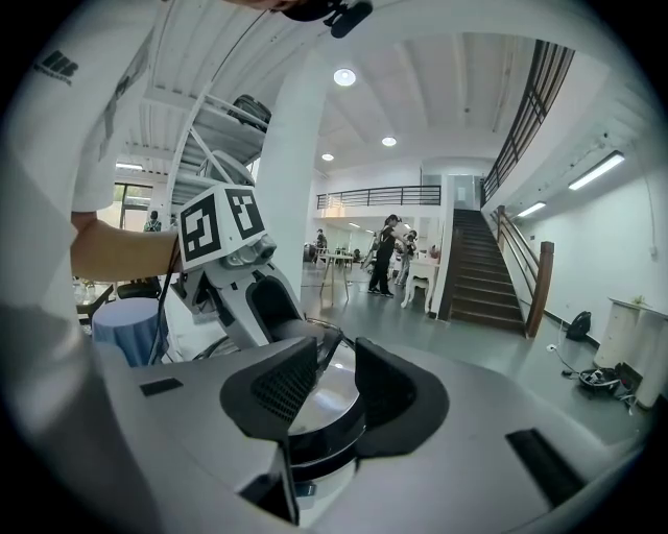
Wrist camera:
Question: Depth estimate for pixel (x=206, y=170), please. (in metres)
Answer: It's about 0.715 metres away.

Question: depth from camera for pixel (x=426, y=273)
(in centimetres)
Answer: About 224.4 centimetres from the camera.

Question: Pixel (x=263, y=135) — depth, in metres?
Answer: Somewhere near 0.856 metres.

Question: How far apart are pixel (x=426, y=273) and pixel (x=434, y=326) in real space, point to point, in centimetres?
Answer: About 82.6 centimetres.

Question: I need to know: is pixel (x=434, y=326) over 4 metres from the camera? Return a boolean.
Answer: False

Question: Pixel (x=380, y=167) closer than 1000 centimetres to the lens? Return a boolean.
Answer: True

